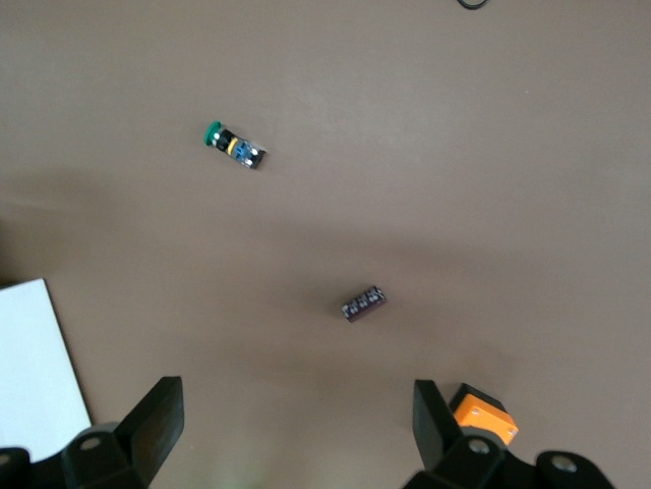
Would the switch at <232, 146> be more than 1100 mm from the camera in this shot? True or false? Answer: False.
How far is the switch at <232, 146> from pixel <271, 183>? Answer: 76 mm.
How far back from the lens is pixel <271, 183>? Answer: 576 mm.
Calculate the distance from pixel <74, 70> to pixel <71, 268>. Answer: 302 mm.
